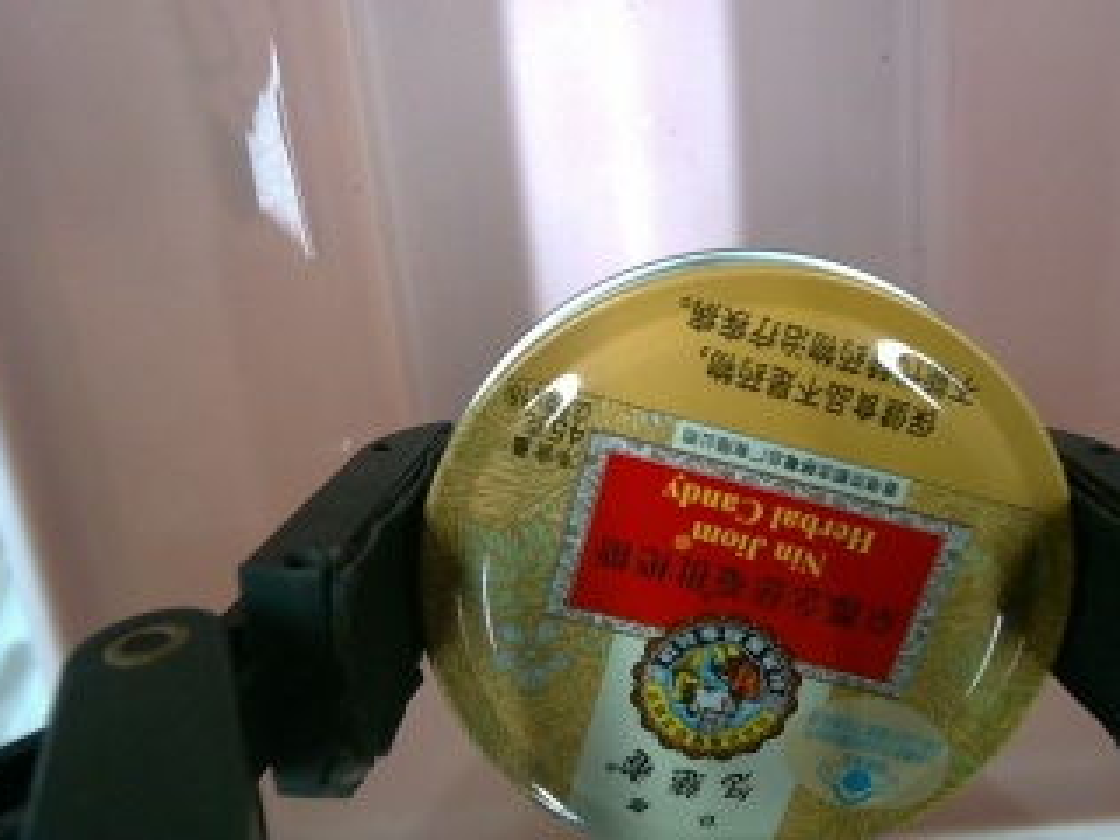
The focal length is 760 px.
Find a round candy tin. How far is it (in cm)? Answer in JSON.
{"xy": [747, 575], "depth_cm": 6.9}
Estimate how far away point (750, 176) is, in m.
0.199
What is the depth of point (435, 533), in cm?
7.1
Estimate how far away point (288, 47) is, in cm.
18.8
